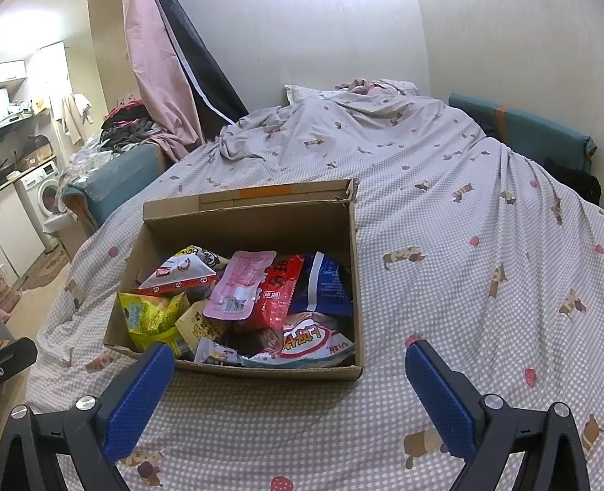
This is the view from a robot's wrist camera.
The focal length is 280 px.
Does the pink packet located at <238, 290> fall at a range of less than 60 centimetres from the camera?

Yes

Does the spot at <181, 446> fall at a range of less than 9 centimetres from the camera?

No

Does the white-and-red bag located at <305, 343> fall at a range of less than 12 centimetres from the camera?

No

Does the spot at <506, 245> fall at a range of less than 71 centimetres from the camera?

Yes

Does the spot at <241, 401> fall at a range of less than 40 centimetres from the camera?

Yes

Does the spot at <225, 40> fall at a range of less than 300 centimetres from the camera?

Yes

